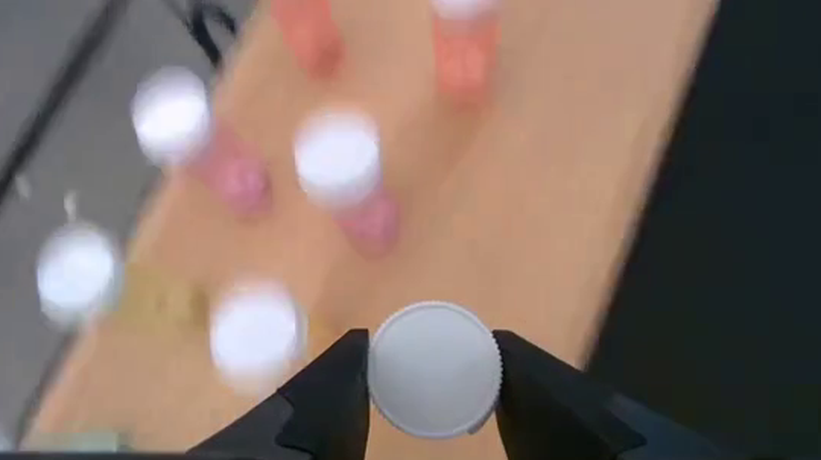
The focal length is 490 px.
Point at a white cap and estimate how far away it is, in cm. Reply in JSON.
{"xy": [435, 357], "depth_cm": 9.9}
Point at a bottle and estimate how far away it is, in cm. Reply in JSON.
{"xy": [338, 140], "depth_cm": 14.6}
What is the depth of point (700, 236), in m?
0.20
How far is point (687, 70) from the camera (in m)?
0.20
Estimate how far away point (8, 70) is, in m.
1.45
